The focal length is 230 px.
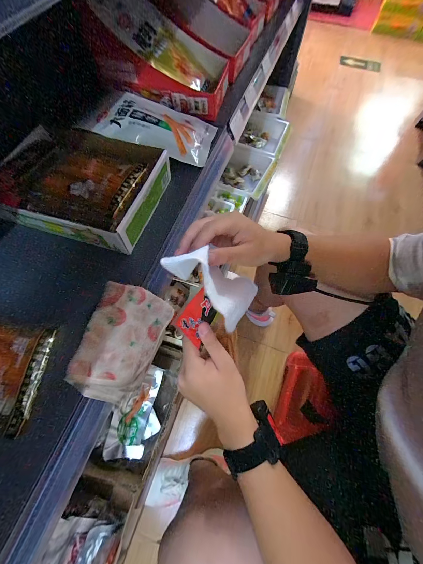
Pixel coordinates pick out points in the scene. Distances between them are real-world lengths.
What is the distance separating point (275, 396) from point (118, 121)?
0.852 m

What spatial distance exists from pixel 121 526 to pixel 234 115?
92.9cm

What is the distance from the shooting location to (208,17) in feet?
2.140

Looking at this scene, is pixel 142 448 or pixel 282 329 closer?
pixel 142 448

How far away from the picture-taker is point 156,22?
0.496 m

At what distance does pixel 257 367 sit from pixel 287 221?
723 millimetres

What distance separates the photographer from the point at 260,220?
3.712 feet

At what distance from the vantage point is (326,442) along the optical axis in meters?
0.407

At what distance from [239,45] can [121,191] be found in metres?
0.776

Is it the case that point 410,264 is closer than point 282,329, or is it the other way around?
point 410,264

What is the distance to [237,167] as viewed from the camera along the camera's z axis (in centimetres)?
98.8

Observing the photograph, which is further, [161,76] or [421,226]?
[421,226]

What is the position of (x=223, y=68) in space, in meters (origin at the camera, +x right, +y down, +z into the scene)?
(0.032, -0.569, 0.611)

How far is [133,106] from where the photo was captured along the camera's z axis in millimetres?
470

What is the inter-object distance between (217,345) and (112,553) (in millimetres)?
523

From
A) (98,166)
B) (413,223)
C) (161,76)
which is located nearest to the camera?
(98,166)

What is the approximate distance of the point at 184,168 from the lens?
1.498ft

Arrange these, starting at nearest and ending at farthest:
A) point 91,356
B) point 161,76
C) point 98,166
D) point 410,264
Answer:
point 91,356, point 410,264, point 98,166, point 161,76

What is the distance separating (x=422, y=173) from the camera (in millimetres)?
1245

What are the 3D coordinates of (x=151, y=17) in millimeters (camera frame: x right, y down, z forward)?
(-129, -566, 492)

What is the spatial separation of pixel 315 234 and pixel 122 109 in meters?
1.029

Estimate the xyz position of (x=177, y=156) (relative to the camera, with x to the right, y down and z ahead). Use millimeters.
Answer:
(-67, -247, 452)

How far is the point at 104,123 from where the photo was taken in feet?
1.476
